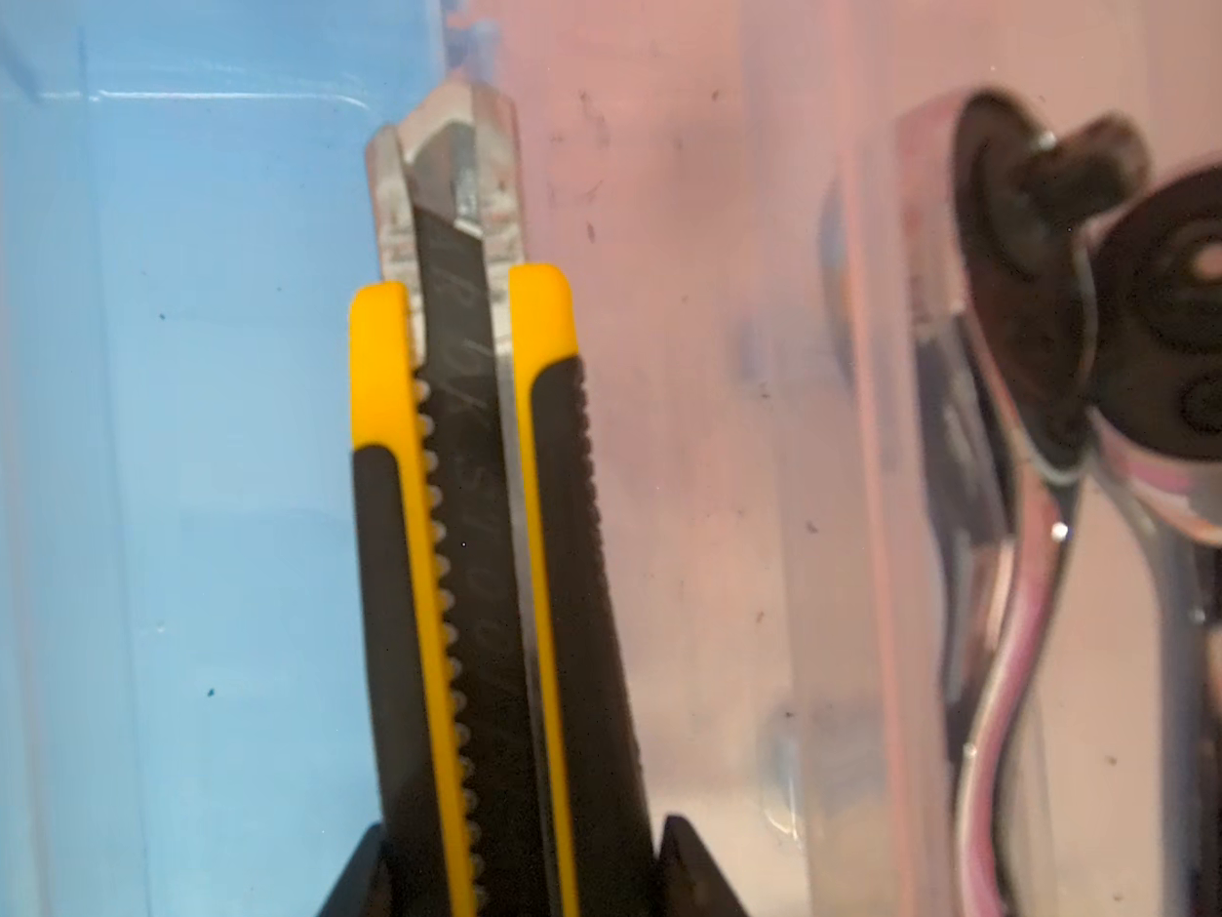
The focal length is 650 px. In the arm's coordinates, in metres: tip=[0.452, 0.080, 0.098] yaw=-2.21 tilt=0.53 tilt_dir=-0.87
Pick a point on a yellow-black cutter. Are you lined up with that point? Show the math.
Yellow-black cutter: at (480, 511)
Where the gripper would land: (510, 858)
Error right in the image ≈ -0.006 m
Error up in the image ≈ 0.047 m
Image right, in the arm's axes = (cos(yaw), sin(yaw)) = (cos(-2.21), sin(-2.21)) = (-0.597, -0.803)
Image up, in the arm's axes = (-sin(yaw), cos(yaw)) = (0.803, -0.597)
Move = error right * image right + error up * image up = -0.006 * (-0.597, -0.803) + 0.047 * (0.803, -0.597) = (0.041, -0.023) m
Target = tip + move = (0.452, 0.080) + (0.041, -0.023) = (0.493, 0.057) m
Length of the move = sqrt(0.041^2 + (-0.023)^2) = 0.047 m
Lined up (within 0.02 m)? 0.047 >= 0.02, so no
